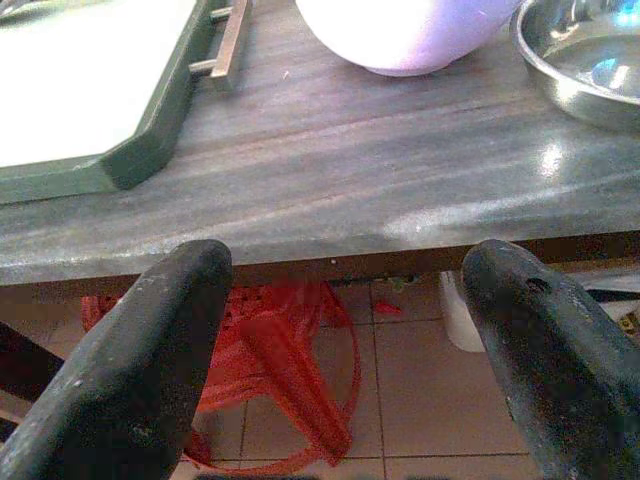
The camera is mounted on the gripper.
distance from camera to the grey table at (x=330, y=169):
0.197 meters
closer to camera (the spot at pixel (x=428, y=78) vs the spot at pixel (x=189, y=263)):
The spot at pixel (x=189, y=263)
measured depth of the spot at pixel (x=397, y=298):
0.936 meters
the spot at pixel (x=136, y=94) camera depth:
0.238 meters
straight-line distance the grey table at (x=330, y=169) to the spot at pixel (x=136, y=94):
0.131 meters
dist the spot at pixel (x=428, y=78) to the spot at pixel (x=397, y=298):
0.750 meters
